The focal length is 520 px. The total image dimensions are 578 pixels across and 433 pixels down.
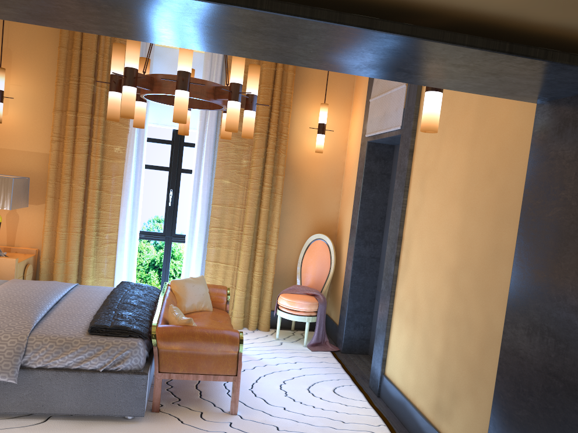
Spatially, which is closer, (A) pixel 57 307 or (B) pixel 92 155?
(A) pixel 57 307

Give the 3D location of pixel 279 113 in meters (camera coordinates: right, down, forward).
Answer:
(-0.10, -1.11, 5.62)

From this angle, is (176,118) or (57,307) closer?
(176,118)

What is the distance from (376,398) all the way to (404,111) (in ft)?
7.74

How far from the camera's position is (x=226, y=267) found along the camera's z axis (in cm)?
566

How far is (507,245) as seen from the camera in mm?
2758

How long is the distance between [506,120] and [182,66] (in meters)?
1.94

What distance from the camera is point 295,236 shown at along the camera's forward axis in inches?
232

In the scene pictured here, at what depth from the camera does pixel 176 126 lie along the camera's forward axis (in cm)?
580

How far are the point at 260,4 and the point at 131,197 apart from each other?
4.29 metres

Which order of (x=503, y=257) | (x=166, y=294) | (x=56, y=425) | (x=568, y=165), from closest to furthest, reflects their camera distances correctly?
1. (x=568, y=165)
2. (x=503, y=257)
3. (x=56, y=425)
4. (x=166, y=294)

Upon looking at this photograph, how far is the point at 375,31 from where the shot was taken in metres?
1.55

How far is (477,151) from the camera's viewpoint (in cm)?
316

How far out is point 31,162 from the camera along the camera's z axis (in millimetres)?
5354

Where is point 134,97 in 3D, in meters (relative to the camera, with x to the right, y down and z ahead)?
(-0.99, -0.77, 3.35)

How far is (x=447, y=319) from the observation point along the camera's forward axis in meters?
3.29

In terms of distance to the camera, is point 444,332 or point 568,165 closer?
point 568,165

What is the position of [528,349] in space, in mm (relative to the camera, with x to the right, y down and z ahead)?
(1007, 561, 2165)

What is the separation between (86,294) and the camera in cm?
426

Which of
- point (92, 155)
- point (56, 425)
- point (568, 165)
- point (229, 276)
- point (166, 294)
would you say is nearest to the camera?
point (568, 165)

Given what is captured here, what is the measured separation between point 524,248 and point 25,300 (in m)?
3.27

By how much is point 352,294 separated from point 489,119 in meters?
2.60

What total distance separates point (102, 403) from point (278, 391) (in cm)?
138
